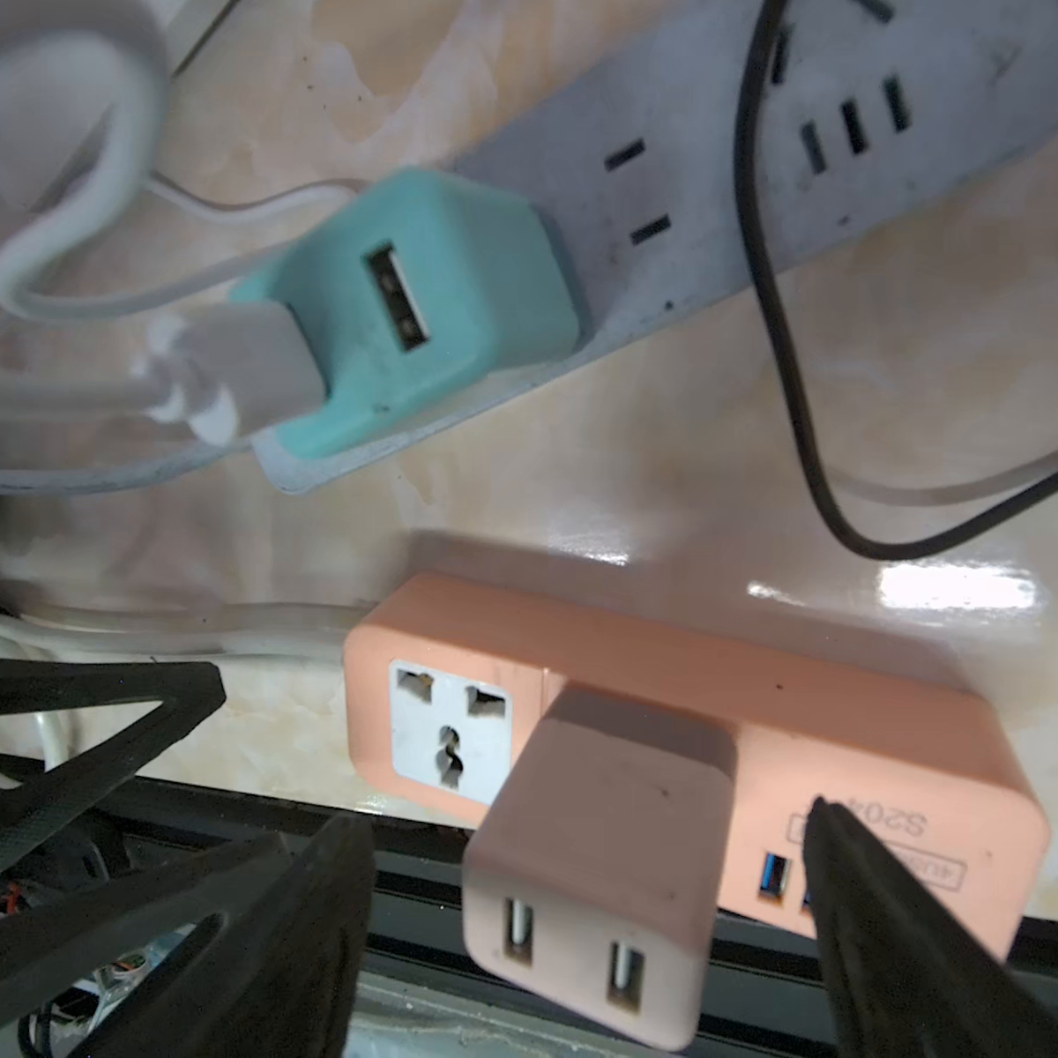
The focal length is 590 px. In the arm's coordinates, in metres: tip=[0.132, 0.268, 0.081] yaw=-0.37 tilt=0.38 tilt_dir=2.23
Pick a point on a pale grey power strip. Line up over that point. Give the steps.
Pale grey power strip: at (918, 90)
Going straight down, the gripper lands at: (619, 789)
Gap right in the picture ≈ 0.039 m
Gap up in the picture ≈ 0.110 m
Picture right, in the arm's axes = (cos(yaw), sin(yaw)) = (cos(-0.37), sin(-0.37)) = (0.932, -0.362)
Picture up, in the arm's axes = (-sin(yaw), cos(yaw)) = (0.362, 0.932)
Move = gap right × picture right + gap up × picture up = 0.039 × (0.932, -0.362) + 0.110 × (0.362, 0.932) = (0.076, 0.088) m
Target = tip + move = (0.132, 0.268) + (0.076, 0.088) = (0.208, 0.356) m
Length of the move = √(0.076² + 0.088²) = 0.116 m
Lined up to begin with (within 0.02 m)? 0.116 ≥ 0.02, so no
